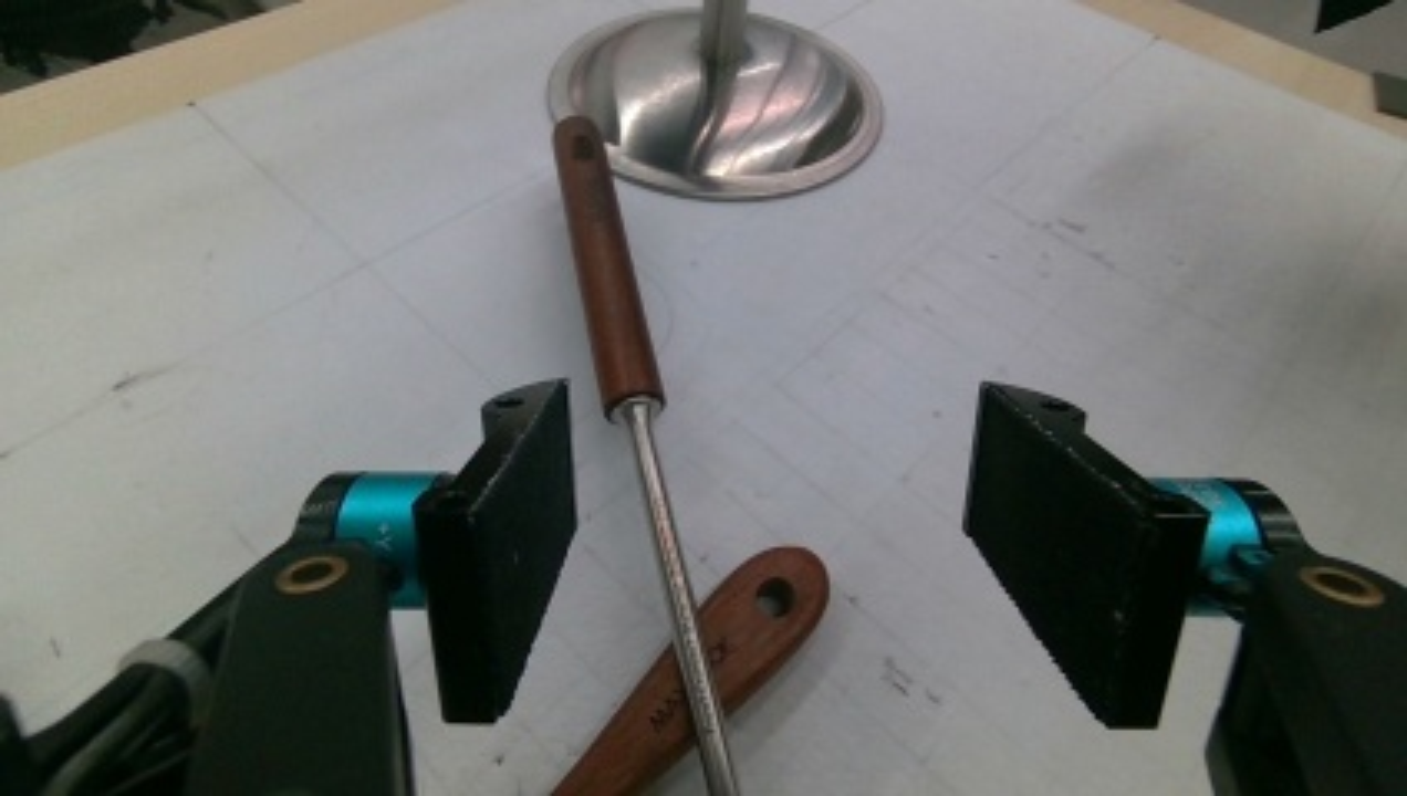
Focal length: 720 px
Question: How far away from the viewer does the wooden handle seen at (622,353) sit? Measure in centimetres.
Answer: Depth: 19.5 centimetres.

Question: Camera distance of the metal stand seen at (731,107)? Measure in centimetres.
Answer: 30.3 centimetres from the camera.

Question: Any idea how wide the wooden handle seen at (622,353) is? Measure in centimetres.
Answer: I'd estimate 1.6 centimetres.

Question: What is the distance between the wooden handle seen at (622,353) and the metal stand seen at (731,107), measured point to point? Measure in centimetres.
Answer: approx 15.8 centimetres

